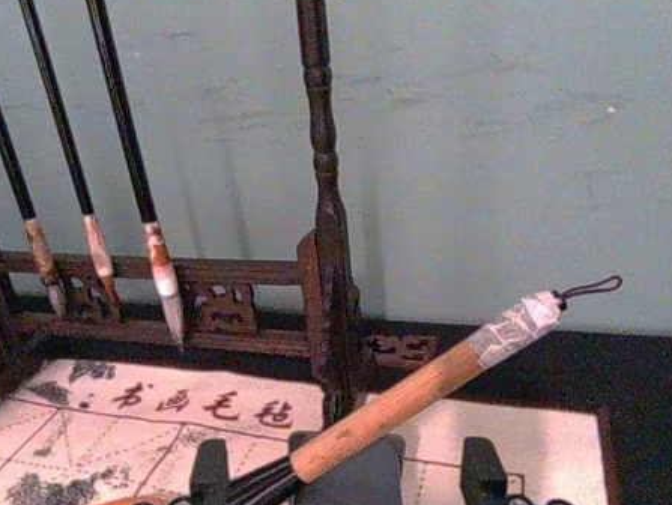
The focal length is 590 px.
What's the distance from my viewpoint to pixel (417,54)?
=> 14.9 inches
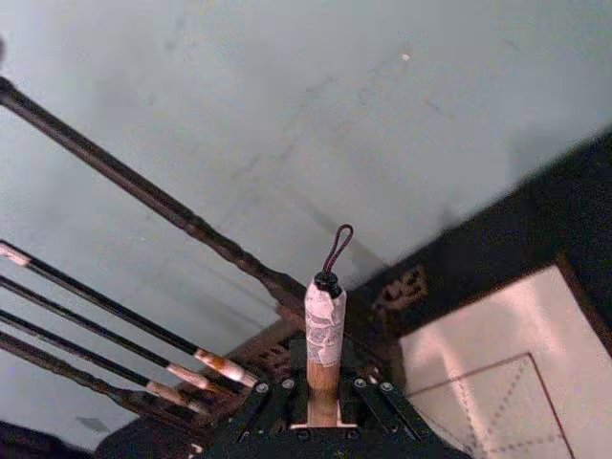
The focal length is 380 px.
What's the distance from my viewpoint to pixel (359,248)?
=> 15.8 inches
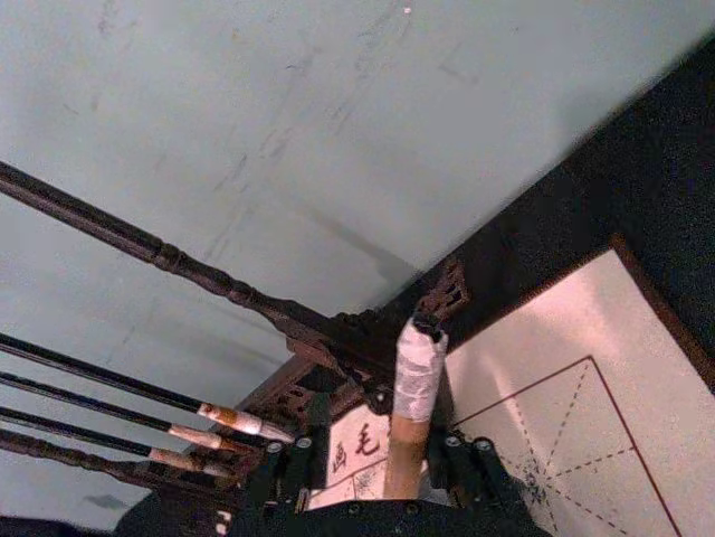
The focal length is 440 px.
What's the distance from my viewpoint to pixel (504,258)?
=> 12.8 inches
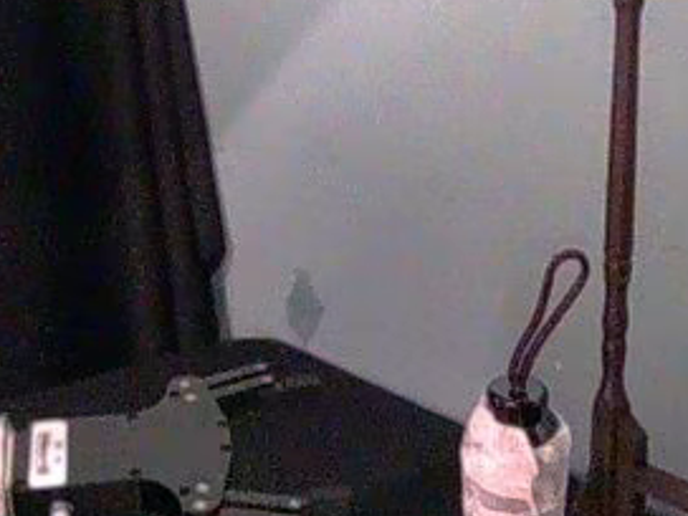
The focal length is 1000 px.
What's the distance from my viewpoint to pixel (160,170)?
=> 41.7 inches
